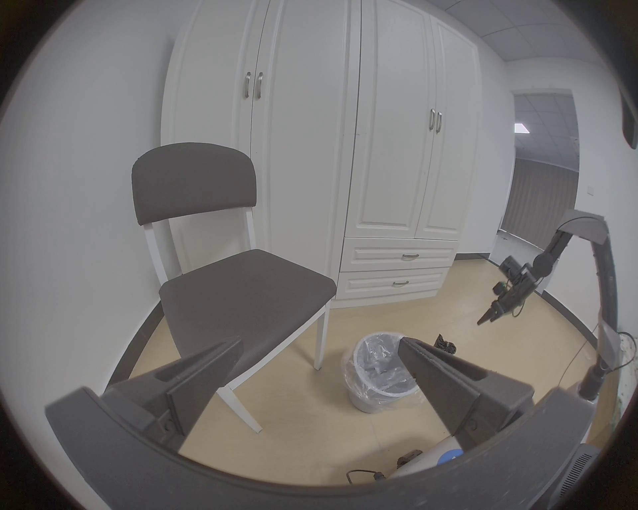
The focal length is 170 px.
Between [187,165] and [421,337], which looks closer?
[187,165]

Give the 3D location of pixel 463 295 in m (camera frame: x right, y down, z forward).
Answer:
(1.176, 0.319, 1.131)

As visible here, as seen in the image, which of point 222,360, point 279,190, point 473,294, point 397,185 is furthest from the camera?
point 473,294

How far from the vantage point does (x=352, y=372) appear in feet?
1.374

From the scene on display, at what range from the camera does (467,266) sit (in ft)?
5.372

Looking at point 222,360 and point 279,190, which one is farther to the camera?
point 279,190

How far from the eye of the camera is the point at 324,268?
2.757 ft

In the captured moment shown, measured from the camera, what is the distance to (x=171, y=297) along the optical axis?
33.6 centimetres

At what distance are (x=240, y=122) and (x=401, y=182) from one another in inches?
28.37

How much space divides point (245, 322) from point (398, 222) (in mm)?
783

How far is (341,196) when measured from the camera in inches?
27.51

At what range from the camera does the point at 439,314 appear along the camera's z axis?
94.6 cm

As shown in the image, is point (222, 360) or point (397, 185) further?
point (397, 185)

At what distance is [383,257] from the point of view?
0.863m

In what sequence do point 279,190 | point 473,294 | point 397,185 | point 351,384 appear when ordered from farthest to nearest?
point 473,294
point 397,185
point 279,190
point 351,384

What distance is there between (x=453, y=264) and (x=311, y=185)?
187.8 cm

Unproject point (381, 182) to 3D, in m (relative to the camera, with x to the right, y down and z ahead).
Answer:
(0.275, -0.321, 0.696)

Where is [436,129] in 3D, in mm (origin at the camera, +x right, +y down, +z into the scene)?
(563, -604, 604)

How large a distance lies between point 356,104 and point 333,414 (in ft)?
3.797

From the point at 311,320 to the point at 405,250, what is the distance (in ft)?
2.235

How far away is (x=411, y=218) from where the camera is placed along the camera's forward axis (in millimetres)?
796

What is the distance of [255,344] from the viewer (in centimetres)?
26.5

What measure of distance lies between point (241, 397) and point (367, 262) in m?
0.811
